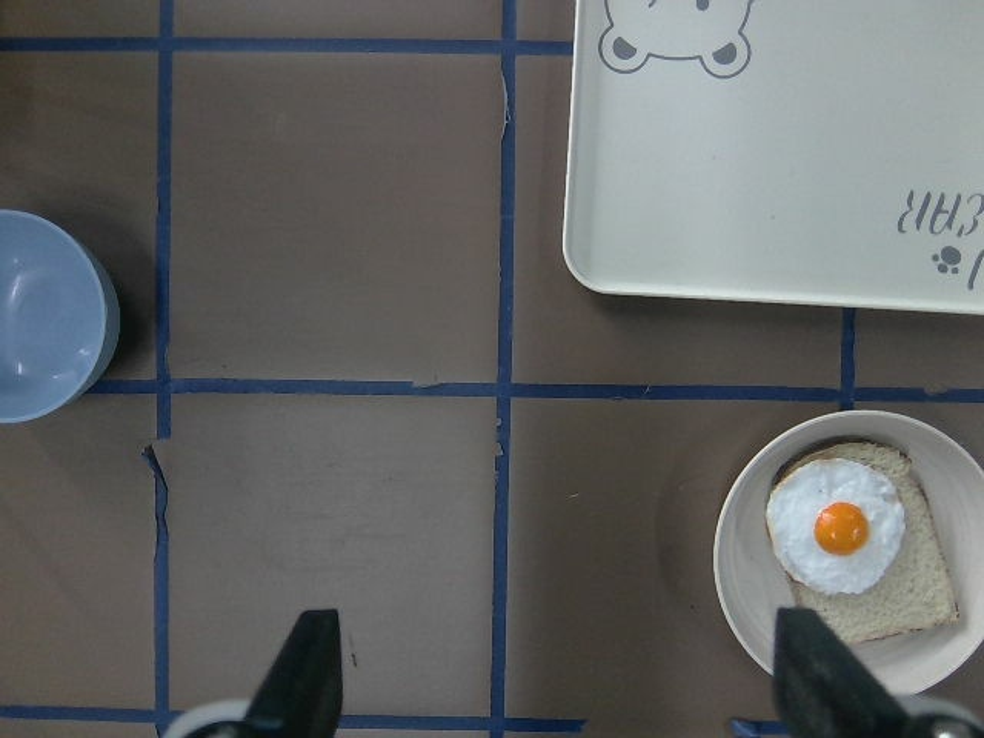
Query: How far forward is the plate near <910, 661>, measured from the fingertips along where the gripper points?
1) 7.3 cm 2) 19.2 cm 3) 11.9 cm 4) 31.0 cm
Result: 4
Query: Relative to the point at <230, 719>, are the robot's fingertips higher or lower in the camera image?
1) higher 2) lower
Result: 1
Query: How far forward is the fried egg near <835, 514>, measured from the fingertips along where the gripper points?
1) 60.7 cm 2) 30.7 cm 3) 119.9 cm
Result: 2
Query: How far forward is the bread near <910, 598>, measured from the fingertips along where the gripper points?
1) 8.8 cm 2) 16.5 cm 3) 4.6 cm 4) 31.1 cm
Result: 4
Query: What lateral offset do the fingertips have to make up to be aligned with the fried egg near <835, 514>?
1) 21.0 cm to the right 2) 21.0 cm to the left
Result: 1
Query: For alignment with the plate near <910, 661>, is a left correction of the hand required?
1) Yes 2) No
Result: 2
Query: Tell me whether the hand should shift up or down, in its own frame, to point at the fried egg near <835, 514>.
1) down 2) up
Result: 1
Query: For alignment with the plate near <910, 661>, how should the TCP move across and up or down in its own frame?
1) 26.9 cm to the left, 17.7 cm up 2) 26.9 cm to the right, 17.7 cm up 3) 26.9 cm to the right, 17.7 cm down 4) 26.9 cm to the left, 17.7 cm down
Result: 3
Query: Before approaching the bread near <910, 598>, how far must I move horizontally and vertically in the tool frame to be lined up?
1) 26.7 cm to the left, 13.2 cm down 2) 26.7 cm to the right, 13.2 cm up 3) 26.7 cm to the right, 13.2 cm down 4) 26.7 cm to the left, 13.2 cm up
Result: 3
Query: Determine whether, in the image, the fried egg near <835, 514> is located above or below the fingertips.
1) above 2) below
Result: 1
